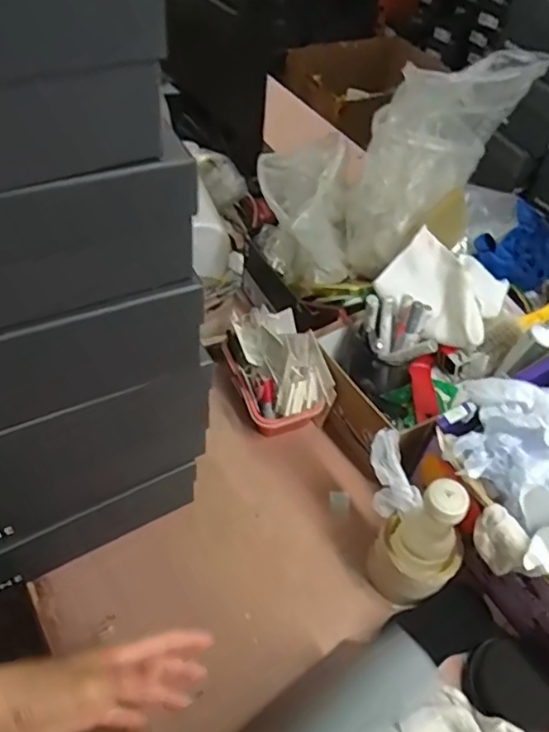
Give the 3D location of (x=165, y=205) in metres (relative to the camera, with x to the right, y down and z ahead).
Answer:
(-0.065, -0.097, 0.346)

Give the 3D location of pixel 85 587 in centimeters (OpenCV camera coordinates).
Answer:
(-21.3, 25.0, 64.7)

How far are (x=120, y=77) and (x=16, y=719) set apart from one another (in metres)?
0.40

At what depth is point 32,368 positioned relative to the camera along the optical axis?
39.1 centimetres

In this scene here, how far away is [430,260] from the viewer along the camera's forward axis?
0.78 meters

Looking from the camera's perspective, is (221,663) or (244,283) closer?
(221,663)

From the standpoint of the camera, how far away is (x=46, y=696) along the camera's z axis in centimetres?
38.6

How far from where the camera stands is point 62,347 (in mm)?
390

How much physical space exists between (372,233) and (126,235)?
0.54 m

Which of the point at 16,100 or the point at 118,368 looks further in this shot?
the point at 118,368

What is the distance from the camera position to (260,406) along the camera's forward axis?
0.75m

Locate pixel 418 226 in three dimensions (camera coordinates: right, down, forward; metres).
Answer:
(0.198, -0.192, 0.791)

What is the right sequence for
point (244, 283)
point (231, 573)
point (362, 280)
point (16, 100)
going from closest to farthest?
point (16, 100)
point (231, 573)
point (362, 280)
point (244, 283)

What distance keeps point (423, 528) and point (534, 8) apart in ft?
2.63

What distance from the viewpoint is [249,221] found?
1.07 m

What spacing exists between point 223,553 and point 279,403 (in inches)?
7.63

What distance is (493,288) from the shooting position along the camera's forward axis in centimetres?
83.9

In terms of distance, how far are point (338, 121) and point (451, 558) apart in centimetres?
164.8

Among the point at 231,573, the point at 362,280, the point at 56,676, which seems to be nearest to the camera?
the point at 56,676

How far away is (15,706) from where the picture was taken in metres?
0.38

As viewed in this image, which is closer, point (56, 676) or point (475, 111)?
point (56, 676)

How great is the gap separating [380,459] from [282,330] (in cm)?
23.7

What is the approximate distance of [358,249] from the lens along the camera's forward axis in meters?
0.83
